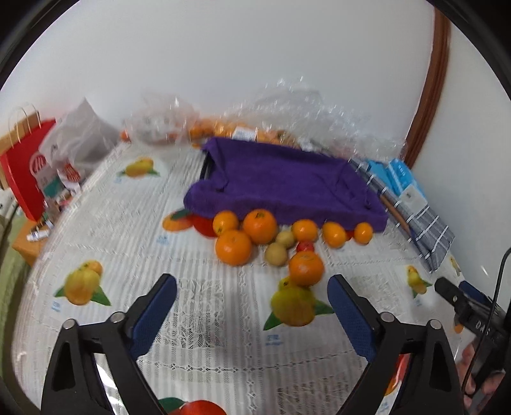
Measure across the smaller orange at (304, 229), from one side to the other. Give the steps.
Real size ≈ 2.8 cm
Opposite edges: (304, 219), (304, 240)
Apparent size = 240 − 219 = 21 px
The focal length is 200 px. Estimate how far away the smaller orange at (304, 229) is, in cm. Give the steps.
Depth = focal length × real size / apparent size = 200 × 2.8 / 21 = 26.7 cm
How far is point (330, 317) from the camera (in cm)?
18.8
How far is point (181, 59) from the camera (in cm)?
36.8
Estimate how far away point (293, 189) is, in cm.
34.8
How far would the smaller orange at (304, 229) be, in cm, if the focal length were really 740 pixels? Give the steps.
Depth = focal length × real size / apparent size = 740 × 2.8 / 21 = 98.7 cm
